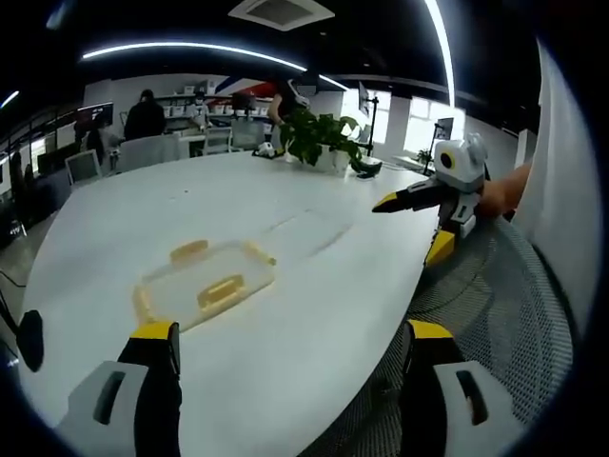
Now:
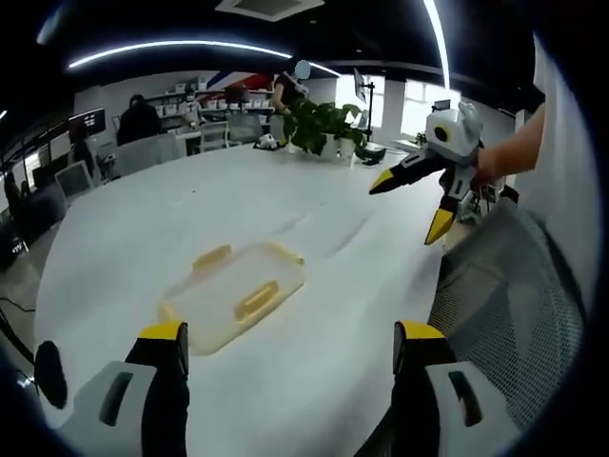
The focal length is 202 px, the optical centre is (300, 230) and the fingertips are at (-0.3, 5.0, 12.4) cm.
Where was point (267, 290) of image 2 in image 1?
[231, 283]
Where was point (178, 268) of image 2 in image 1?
[160, 258]
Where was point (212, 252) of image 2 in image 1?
[189, 245]
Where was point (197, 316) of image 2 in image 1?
[165, 300]
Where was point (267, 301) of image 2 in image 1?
[231, 293]
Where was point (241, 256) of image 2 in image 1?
[217, 252]
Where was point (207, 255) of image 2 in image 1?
[184, 247]
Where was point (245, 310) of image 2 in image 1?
[207, 299]
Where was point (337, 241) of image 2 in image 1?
[315, 246]
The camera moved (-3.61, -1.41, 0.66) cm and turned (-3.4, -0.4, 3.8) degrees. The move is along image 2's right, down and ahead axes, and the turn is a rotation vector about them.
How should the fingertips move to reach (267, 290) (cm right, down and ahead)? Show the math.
Same point in image 1: (231, 283)
Lens distortion: too large to triangulate
Depth by eye ≈ 20.6 cm
Right of the camera ≈ -3.4 cm
Down from the camera ≈ 6.4 cm
Offset = (right, down, depth) - fingertips = (-3.4, 6.4, 20.6) - (-0.3, 5.0, 12.4) = (-3.1, 1.4, 8.2) cm
Between the fingers? no
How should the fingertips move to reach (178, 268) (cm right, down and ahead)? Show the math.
Same point in image 1: (160, 258)
Lens distortion: too large to triangulate
Depth by eye ≈ 26.0 cm
Right of the camera ≈ -18.3 cm
Down from the camera ≈ 5.6 cm
Offset = (right, down, depth) - fingertips = (-18.3, 5.6, 26.0) - (-0.3, 5.0, 12.4) = (-18.0, 0.6, 13.6) cm
Between the fingers? no
